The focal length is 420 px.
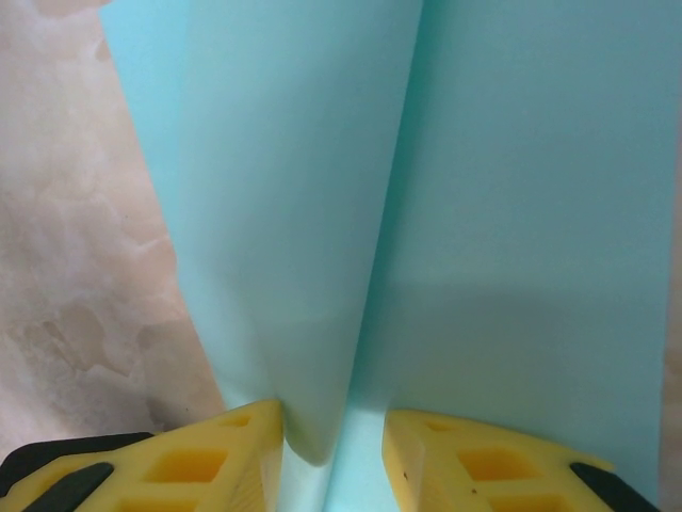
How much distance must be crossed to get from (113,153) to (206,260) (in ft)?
0.119

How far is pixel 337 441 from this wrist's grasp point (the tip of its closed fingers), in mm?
7

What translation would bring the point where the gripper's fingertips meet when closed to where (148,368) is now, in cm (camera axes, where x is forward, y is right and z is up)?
(3.4, -6.0, 0.2)

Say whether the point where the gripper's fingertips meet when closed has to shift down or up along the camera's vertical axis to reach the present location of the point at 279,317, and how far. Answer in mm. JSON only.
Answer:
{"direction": "up", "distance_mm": 24}

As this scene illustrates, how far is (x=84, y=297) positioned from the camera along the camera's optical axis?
130 millimetres

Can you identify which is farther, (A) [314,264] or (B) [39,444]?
(B) [39,444]

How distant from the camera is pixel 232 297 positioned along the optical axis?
0.092m

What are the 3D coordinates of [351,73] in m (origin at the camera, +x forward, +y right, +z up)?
(0.064, 0.001, 0.029)

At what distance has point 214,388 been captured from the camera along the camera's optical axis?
0.115 m

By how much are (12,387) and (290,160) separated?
0.199 m

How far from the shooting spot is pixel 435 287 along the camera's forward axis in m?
0.072

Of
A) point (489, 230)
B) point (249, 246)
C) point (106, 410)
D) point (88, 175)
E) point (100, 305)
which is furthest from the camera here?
point (106, 410)

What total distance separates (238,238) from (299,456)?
5.4cm

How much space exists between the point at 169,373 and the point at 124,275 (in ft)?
0.103

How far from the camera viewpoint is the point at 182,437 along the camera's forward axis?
0.236ft

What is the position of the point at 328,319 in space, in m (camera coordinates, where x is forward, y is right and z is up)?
(0.082, -0.002, -0.011)

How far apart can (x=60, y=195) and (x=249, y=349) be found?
7.4 cm

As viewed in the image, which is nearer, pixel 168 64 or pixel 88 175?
pixel 168 64

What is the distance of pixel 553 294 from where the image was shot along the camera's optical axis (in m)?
0.064

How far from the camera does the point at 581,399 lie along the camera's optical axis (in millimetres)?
67

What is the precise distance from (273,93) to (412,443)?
0.216 ft

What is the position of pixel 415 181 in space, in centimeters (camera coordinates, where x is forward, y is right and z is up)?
(6.6, 1.2, 1.2)

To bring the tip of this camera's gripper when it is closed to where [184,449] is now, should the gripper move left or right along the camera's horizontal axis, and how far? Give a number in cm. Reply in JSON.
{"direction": "left", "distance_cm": 2.7}

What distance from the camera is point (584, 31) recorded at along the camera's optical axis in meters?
0.051

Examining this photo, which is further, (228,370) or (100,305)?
(100,305)

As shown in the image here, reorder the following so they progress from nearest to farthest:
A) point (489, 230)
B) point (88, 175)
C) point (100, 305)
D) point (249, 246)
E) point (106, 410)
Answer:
point (489, 230)
point (249, 246)
point (88, 175)
point (100, 305)
point (106, 410)

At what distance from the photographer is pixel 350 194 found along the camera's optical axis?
0.234 ft
